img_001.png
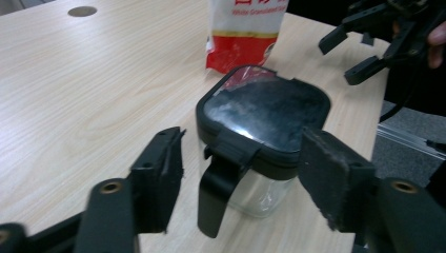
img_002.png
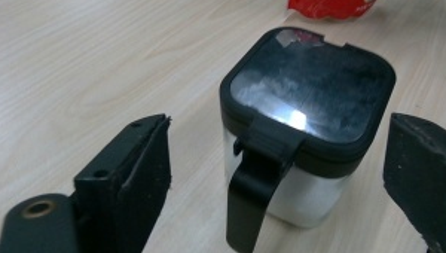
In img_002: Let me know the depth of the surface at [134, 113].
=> Around 257 millimetres
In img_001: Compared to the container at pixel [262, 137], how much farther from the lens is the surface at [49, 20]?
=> Around 258 millimetres
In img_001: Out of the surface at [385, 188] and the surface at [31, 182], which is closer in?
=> The surface at [385, 188]
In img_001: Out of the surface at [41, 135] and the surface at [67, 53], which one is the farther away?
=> The surface at [67, 53]
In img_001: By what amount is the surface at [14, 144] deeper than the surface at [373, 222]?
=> Around 150 millimetres
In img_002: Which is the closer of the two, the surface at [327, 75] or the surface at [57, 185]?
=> The surface at [327, 75]
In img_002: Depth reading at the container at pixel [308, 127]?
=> Around 135 millimetres
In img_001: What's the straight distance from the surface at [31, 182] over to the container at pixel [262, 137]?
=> Around 200 millimetres
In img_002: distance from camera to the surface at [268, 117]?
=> Around 140 millimetres
